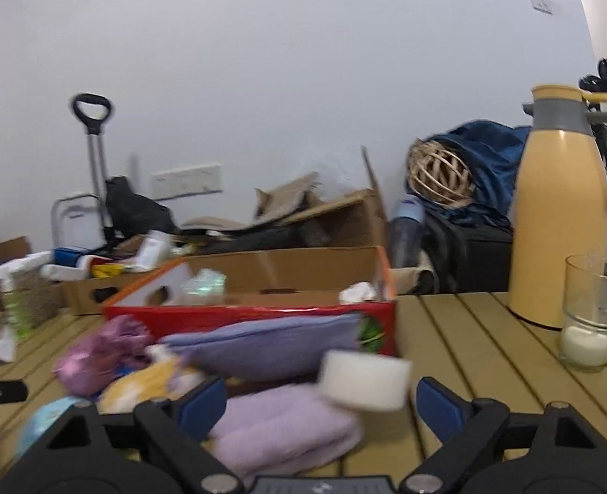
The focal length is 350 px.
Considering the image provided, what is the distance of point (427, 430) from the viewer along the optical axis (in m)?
0.226

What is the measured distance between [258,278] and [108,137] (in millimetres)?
959

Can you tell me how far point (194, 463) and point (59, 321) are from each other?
646 mm

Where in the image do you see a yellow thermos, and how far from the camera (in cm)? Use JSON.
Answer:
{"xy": [561, 228], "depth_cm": 32.8}

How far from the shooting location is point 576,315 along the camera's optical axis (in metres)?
0.266

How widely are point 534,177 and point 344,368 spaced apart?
1.124 ft

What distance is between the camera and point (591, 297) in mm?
248

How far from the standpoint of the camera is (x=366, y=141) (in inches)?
40.27

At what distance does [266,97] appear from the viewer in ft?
3.363

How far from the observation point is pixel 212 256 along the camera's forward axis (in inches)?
22.15

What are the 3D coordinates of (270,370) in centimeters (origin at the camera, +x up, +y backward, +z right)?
(-8.6, -23.2, -2.4)

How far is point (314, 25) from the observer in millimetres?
958

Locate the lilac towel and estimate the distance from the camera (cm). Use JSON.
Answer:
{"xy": [284, 425], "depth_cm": 19.4}

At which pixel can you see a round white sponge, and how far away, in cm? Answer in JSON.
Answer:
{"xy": [364, 381], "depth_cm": 19.6}

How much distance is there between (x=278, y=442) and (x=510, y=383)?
22.2 cm

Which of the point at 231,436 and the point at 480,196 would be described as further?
the point at 480,196

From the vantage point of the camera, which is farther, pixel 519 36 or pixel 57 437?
pixel 519 36

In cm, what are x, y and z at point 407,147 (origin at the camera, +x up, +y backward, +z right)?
(31.3, -101.1, 31.3)

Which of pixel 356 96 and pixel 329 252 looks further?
pixel 356 96

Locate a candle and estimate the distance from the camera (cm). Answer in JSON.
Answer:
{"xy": [594, 317], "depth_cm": 24.8}

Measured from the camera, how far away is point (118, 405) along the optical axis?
0.215m
